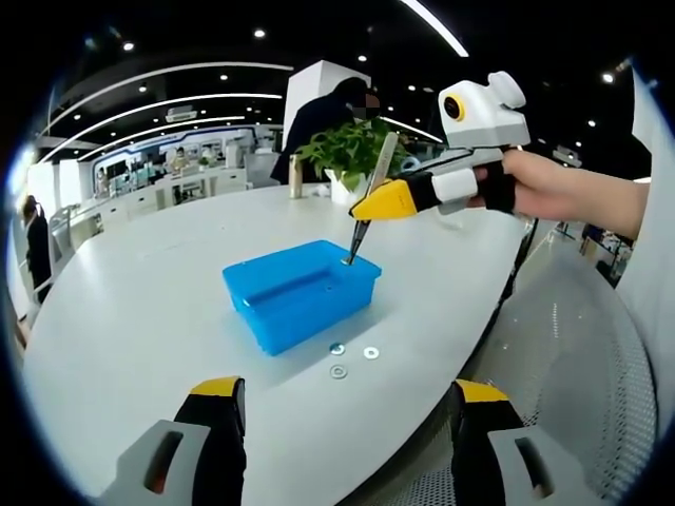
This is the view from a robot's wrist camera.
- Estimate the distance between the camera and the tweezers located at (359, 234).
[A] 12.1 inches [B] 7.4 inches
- B
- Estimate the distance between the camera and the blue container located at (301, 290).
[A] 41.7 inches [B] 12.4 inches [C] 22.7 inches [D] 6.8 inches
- B
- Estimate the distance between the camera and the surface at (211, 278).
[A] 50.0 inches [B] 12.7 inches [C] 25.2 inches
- B
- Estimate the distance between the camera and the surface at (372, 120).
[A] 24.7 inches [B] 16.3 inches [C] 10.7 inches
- A
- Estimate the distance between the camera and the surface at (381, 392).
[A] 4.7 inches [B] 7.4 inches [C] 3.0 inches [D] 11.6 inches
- B
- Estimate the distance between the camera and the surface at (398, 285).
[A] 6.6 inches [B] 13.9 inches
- B
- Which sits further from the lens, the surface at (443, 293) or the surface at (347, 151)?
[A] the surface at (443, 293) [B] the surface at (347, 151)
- B
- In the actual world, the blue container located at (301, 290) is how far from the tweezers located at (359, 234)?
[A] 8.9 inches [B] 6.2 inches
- B
